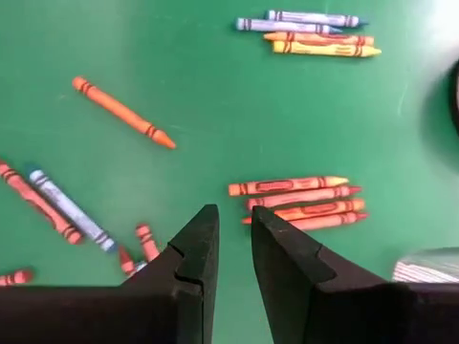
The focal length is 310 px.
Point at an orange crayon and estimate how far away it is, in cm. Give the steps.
Location: (99, 96)
Edge pixels: (73, 79), (174, 147)
Span in the image = √((174 − 73)² + (147 − 79)²) = 122 px
Real span ≈ 9.3 cm
Distance = focal length × real span / span in the image = 310 × 9.3 / 122 = 23.6 cm
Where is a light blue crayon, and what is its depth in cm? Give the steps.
Location: (44, 184)
Edge pixels: (27, 168), (112, 250)
Span in the image = √((112 − 27)² + (250 − 168)²) = 118 px
Real span ≈ 8.9 cm
Distance = focal length × real span / span in the image = 310 × 8.9 / 118 = 23.4 cm
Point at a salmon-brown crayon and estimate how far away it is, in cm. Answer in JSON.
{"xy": [6, 172], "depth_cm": 22.1}
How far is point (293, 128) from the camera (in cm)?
24.8
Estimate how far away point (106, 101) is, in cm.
23.5
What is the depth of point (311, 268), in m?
0.065
